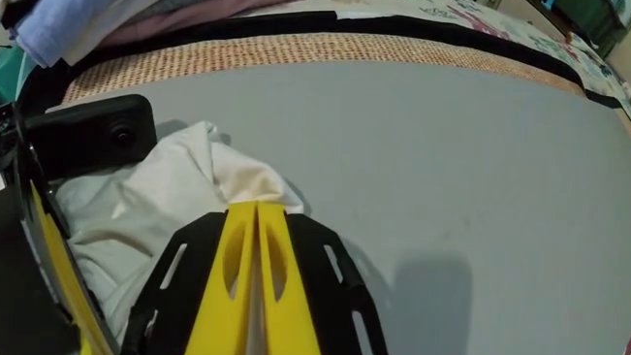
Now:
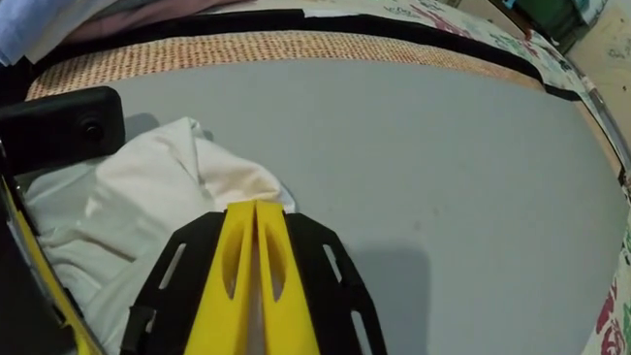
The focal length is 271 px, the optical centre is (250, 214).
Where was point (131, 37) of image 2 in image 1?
[166, 40]
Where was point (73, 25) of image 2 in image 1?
[108, 29]
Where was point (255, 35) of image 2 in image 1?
[287, 37]
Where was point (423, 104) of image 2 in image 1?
[458, 108]
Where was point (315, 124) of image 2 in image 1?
[344, 127]
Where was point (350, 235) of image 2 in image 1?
[374, 241]
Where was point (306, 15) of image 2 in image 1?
[339, 16]
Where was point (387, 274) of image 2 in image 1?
[410, 283]
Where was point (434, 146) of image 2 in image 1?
[468, 152]
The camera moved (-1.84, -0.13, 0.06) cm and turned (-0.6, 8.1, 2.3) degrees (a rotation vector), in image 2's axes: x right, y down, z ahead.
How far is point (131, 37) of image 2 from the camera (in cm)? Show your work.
Match in image 1: (166, 40)
Lens distortion: too large to triangulate
Estimated depth ≈ 47.3 cm
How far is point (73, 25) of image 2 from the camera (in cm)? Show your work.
Match in image 1: (108, 29)
Lens distortion: too large to triangulate
Estimated depth ≈ 38.1 cm
